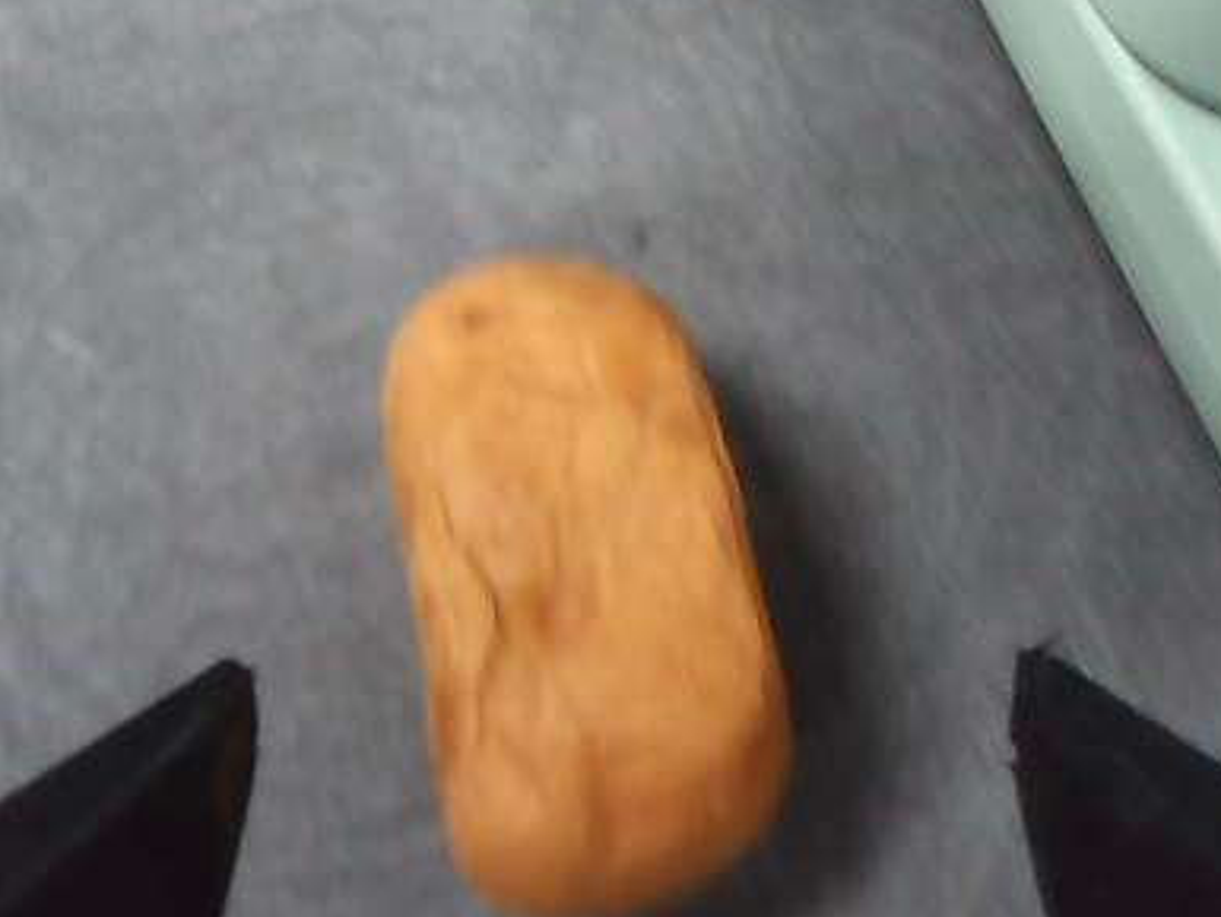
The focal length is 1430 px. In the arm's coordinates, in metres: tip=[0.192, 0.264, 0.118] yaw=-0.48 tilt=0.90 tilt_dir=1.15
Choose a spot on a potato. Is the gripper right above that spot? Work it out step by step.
Potato: at (610, 705)
Where the gripper would land: (663, 836)
Gap right in the picture ≈ -0.006 m
Gap up in the picture ≈ 0.014 m
Picture right, in the arm's axes = (cos(yaw), sin(yaw)) = (cos(-0.48), sin(-0.48)) = (0.887, -0.462)
Picture up, in the arm's axes = (-sin(yaw), cos(yaw)) = (0.462, 0.887)
Move = gap right × picture right + gap up × picture up = -0.006 × (0.887, -0.462) + 0.014 × (0.462, 0.887) = (0.001, 0.015) m
Target = tip + move = (0.192, 0.264) + (0.001, 0.015) = (0.193, 0.279) m
Length of the move = √(0.001² + 0.015²) = 0.015 m
Lined up (within 0.02 m)? 0.015 < 0.02, so yes
